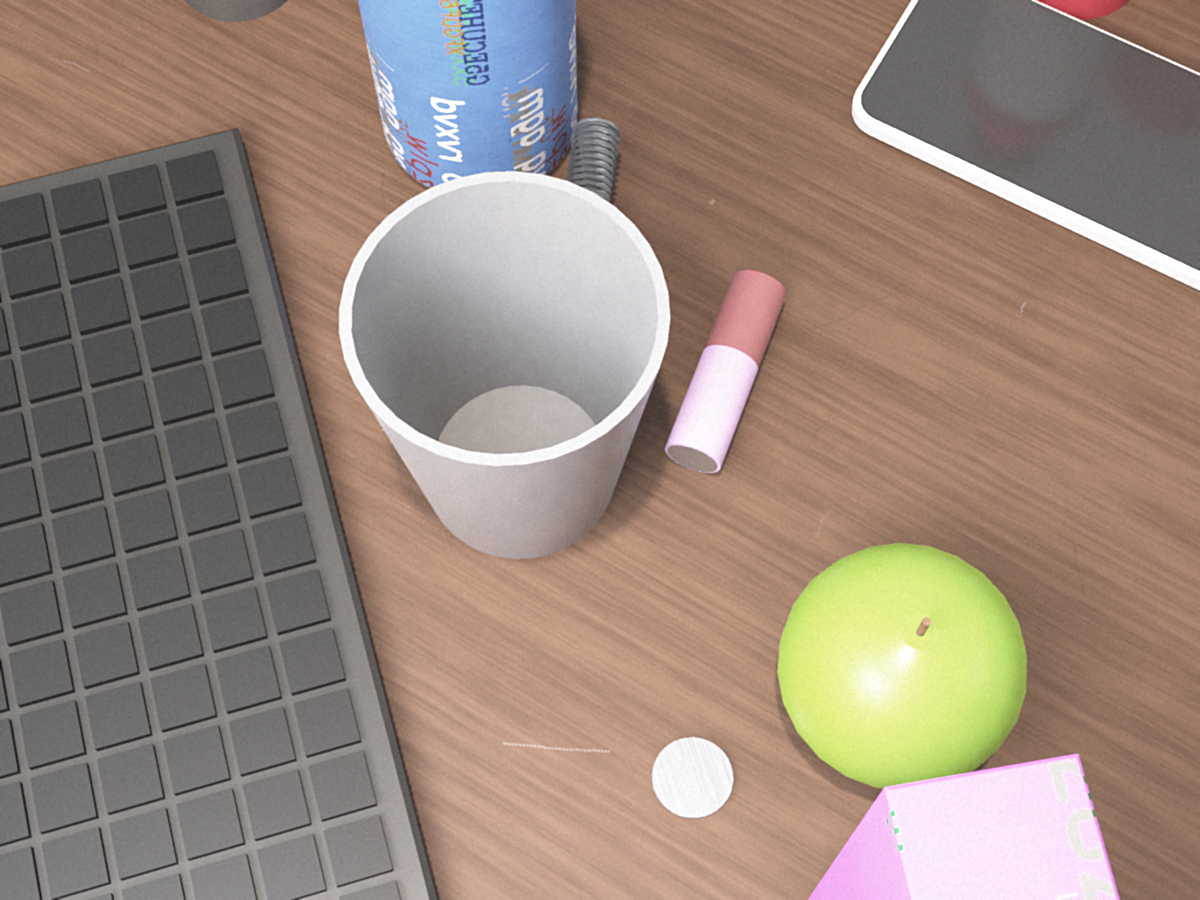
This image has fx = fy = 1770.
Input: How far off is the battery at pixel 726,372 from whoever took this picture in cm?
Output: Approximately 55.0 cm
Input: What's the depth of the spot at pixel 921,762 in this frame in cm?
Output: Approximately 47.3 cm
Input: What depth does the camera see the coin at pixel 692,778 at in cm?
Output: Approximately 51.7 cm
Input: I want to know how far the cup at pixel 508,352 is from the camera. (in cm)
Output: Approximately 54.7 cm
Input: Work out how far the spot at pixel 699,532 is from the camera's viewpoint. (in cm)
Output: Approximately 54.9 cm
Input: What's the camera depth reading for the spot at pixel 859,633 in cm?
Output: Approximately 47.3 cm
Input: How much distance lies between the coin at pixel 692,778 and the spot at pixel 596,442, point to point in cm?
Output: Approximately 12.1 cm
